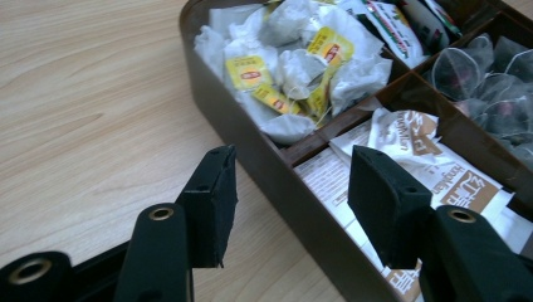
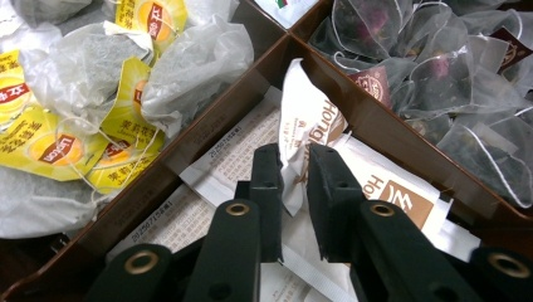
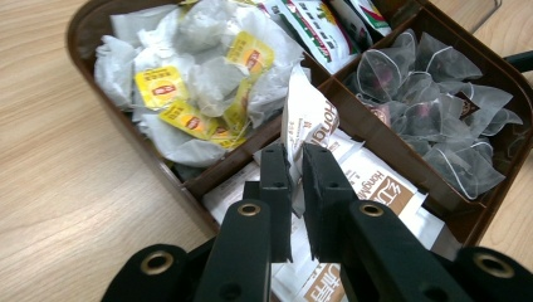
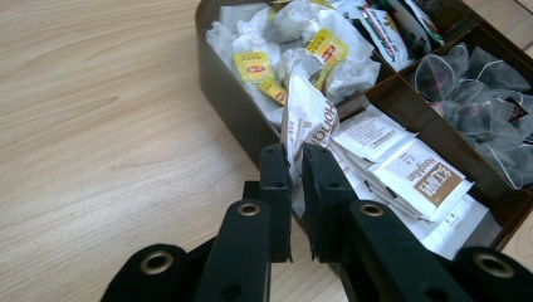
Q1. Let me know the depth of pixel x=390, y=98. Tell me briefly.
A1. Maybe 23.6 cm.

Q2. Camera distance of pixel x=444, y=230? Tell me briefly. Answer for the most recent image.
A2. 18.9 cm, roughly.

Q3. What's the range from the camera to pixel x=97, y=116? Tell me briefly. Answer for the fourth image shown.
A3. About 21.0 cm from the camera.

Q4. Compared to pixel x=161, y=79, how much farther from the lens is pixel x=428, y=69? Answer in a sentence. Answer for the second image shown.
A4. Depth difference is 2.9 cm.

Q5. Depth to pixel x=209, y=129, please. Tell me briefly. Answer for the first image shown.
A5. Approximately 20.8 cm.

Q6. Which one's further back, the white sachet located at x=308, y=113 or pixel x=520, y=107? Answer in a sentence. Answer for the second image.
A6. Pixel x=520, y=107 is the farther one.

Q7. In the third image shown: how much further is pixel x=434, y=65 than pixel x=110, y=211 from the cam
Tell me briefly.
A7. Looks like 4.8 cm.

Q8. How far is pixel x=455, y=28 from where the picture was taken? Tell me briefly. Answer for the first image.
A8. Around 24.5 cm.

